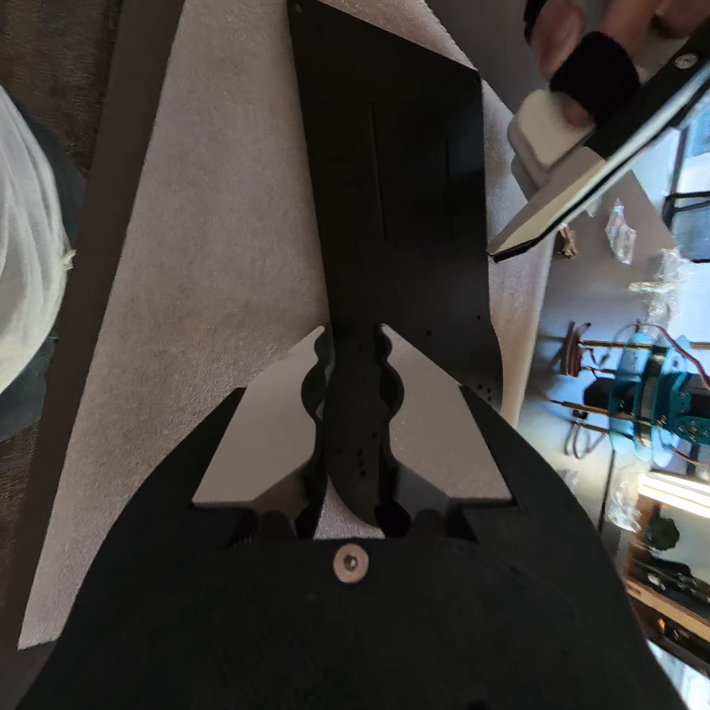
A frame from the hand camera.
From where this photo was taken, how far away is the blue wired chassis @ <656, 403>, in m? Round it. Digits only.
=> 0.25
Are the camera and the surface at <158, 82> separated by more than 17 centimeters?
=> no
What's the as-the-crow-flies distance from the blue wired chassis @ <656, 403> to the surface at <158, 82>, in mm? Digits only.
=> 372
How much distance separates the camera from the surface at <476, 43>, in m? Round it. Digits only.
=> 0.19
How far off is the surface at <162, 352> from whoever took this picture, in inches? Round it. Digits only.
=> 4
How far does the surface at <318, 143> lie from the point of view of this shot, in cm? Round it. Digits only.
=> 14
